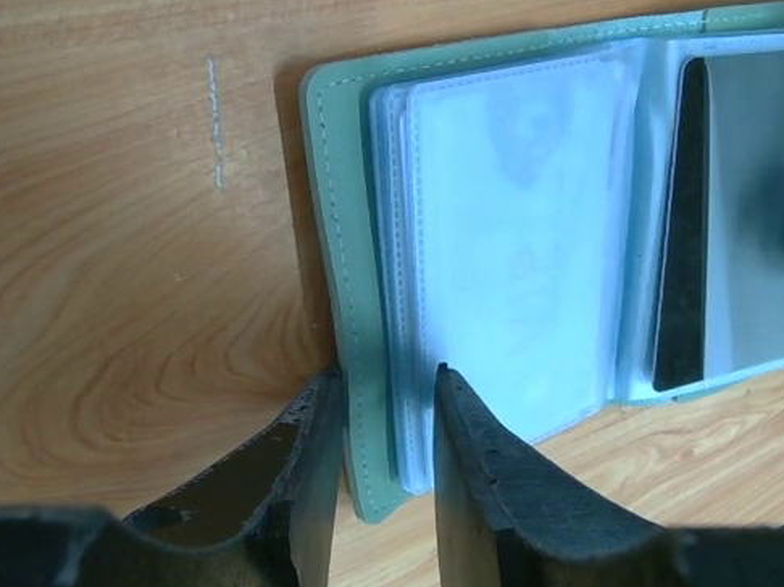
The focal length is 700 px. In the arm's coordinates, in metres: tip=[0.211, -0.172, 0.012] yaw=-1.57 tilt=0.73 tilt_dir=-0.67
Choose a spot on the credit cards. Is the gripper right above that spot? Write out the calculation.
Credit cards: pixel (762, 181)
Where the gripper would land: (386, 381)
Offset right in the picture ≈ 0.103 m
Offset up in the picture ≈ 0.038 m
Picture right, in the arm's axes = (cos(yaw), sin(yaw)) = (cos(-1.57), sin(-1.57)) = (0.001, -1.000)
Picture up, in the arm's axes = (-sin(yaw), cos(yaw)) = (1.000, 0.001)
Move = offset right × picture right + offset up × picture up = 0.103 × (0.001, -1.000) + 0.038 × (1.000, 0.001) = (0.038, -0.103) m
Target = tip + move = (0.211, -0.172) + (0.038, -0.103) = (0.249, -0.275) m
Distance to move = √(0.038² + (-0.103)²) = 0.110 m
Lined up (within 0.02 m)? 0.110 ≥ 0.02, so no
